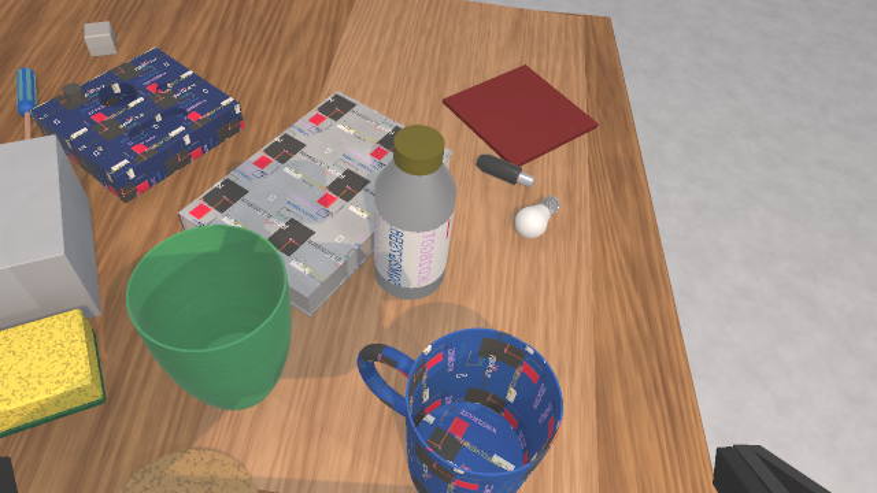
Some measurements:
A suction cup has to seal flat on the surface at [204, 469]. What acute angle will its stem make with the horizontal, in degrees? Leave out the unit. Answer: 90
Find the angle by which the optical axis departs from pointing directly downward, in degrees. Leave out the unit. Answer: 38
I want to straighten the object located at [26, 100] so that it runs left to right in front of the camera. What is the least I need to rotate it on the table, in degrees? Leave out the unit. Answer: 68
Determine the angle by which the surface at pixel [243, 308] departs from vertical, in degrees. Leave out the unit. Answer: 13
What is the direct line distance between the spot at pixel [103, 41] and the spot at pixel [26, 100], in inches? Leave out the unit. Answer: 4
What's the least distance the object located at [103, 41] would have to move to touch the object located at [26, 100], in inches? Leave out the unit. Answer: 2
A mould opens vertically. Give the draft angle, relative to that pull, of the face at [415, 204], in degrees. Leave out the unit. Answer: 27
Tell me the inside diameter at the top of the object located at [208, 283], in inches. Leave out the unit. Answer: 3
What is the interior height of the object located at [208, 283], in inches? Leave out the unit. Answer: 4
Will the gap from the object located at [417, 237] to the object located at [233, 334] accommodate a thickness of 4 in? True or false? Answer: false
